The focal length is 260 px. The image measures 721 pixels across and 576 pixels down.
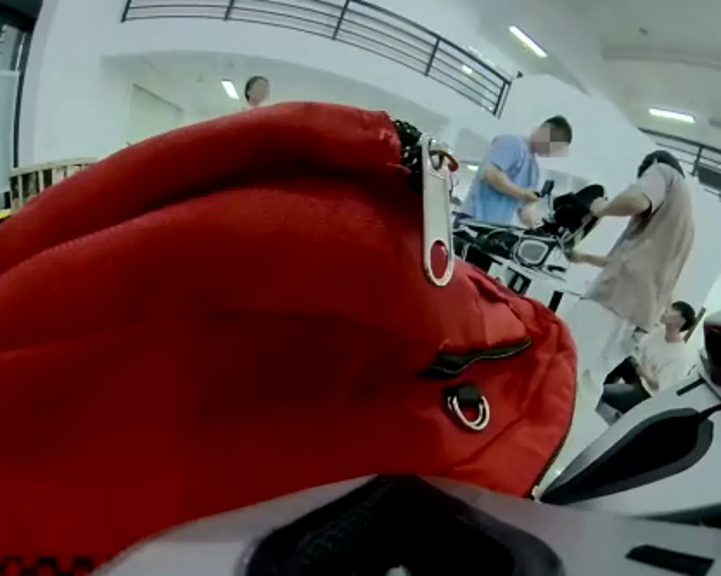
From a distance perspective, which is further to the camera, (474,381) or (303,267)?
(474,381)

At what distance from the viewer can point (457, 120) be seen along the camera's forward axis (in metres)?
3.958

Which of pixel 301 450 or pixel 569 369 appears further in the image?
pixel 569 369

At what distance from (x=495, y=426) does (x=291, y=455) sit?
11.3 cm

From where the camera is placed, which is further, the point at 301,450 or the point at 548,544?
the point at 301,450

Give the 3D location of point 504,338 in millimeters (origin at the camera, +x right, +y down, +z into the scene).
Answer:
(99, 32, 161)

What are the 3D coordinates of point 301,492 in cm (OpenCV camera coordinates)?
(-2.4, 7.2, 7.5)

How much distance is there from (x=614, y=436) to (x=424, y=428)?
10.4 cm

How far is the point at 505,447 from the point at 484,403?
30 mm

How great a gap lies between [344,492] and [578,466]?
11.8 cm

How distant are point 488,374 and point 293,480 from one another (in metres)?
0.142

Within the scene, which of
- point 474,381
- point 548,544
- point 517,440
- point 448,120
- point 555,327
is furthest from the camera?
point 448,120

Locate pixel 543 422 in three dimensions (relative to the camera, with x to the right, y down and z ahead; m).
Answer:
(0.112, 0.079, 0.121)

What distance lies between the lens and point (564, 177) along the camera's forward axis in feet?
9.010

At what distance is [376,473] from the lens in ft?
0.303

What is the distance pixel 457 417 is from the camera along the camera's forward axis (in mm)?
116

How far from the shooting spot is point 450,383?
131mm

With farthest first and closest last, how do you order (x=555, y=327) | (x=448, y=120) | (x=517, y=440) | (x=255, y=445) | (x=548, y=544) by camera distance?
(x=448, y=120)
(x=555, y=327)
(x=517, y=440)
(x=255, y=445)
(x=548, y=544)

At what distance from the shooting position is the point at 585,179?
2.515 m

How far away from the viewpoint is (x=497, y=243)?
40.88 inches

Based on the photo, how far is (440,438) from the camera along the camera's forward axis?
103mm

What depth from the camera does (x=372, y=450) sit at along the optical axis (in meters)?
0.096

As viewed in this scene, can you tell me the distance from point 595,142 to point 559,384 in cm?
399.1
